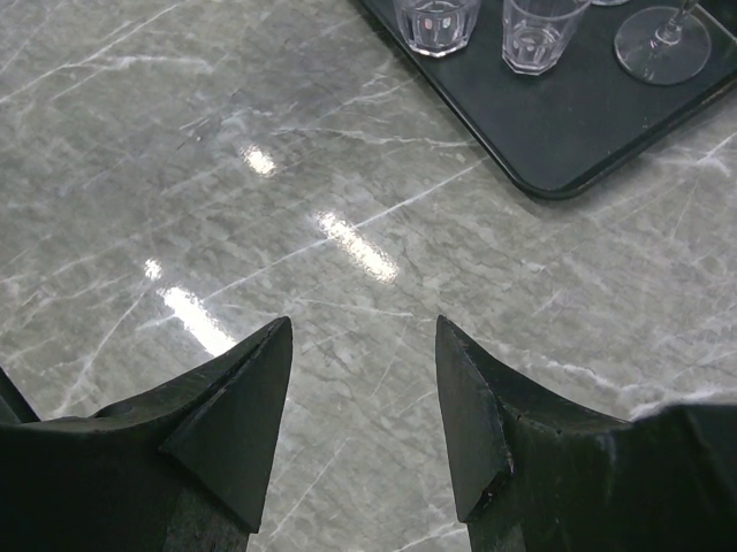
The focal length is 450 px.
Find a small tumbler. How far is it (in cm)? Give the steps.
Position in the image: (435, 28)
Endpoints: (400, 28), (472, 28)
Size in the image = 472 − 400 = 72 px
True size ≈ 6.1 cm
Distance from the camera = focal length × true size ÷ size in the image = 450 × 6.1 ÷ 72 = 38.1 cm
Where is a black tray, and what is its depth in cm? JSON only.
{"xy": [559, 129], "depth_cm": 36.1}
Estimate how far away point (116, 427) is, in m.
0.061
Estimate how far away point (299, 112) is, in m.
0.395
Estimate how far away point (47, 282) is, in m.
0.388
